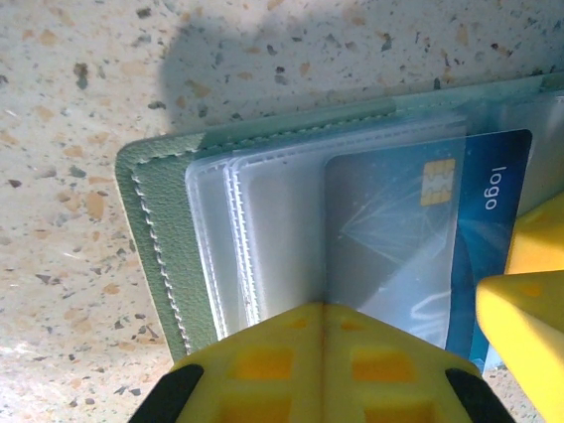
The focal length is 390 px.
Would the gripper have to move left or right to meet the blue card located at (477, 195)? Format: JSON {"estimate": "right"}
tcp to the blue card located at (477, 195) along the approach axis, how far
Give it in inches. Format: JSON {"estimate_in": 0.6}
